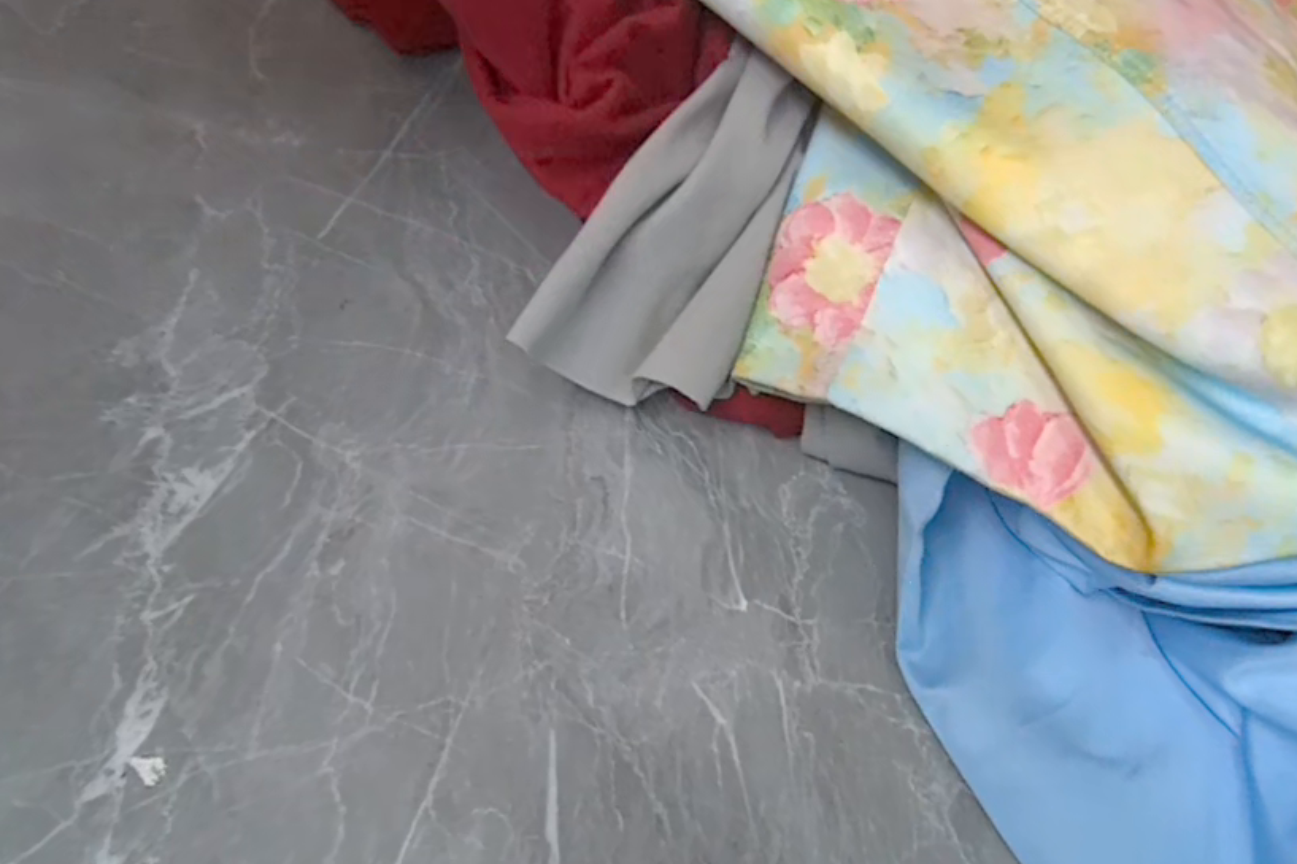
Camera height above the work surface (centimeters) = 27.2
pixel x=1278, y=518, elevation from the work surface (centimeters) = 9.3
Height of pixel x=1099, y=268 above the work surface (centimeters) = 10.0
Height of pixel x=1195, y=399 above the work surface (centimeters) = 9.6
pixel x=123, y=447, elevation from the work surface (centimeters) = 0.0
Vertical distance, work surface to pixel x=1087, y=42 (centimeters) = 11.5
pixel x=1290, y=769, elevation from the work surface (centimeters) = 2.6
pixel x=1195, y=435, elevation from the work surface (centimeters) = 9.3
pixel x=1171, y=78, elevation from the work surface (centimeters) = 12.1
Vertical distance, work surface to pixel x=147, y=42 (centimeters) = 0.0
